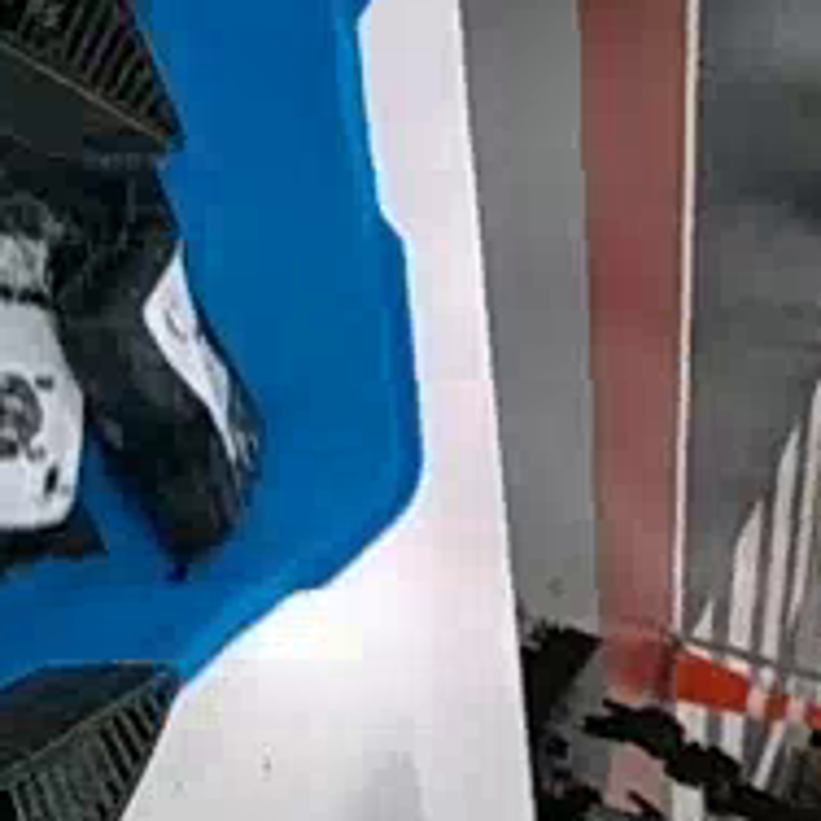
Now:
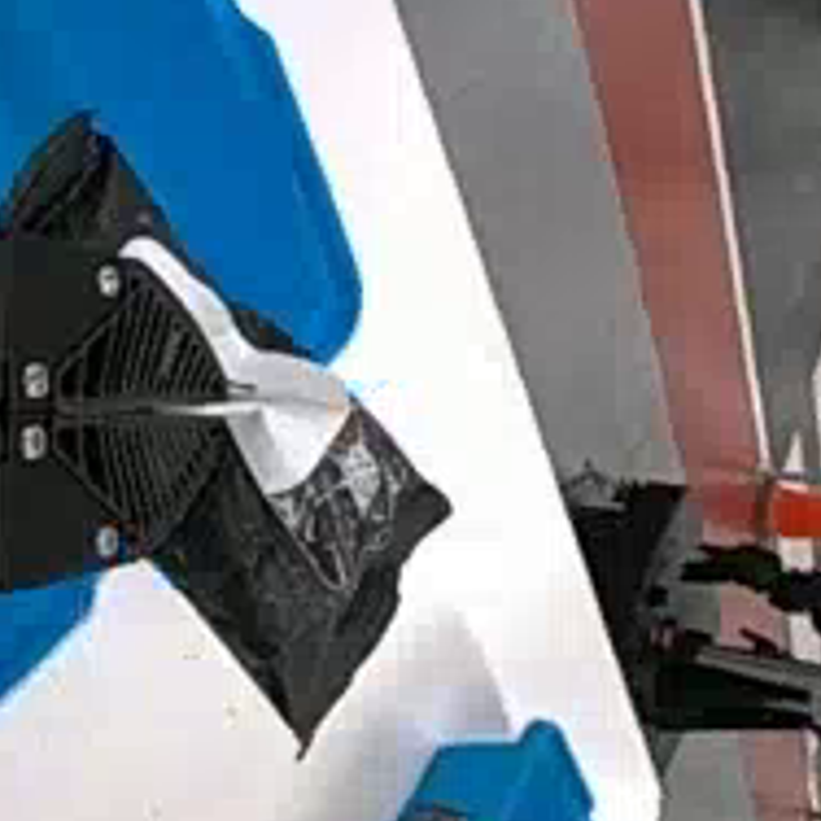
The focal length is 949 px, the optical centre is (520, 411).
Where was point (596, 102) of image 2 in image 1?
[584, 253]
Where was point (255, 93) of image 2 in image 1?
[376, 287]
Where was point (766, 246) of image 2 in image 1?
[713, 414]
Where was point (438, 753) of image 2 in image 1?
out of view
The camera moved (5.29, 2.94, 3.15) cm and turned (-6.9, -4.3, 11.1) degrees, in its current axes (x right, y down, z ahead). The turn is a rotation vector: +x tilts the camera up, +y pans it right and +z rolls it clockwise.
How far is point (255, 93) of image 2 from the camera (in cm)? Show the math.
Same point in image 1: (376, 287)
Lens distortion: small
Corrected for the turn = (376, 287) rotated by (6.9, 4.3, -11.1) degrees = (413, 195)
Parallax in x = 413 - 255 = 158 px
Pixels from centre = 413 - 520 = -107 px
Depth = (focal length * move right - pixels from centre * move ahead) / parallax = (949 * 5.29 - (-107) * 3.15) / 158 = (5020.21 - (-337.05)) / 158 = 5357.26 / 158 = 33.9 cm
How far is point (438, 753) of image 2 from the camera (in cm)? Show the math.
Same point in image 1: out of view, so can't triangulate
Estimated depth: about 58.2 cm
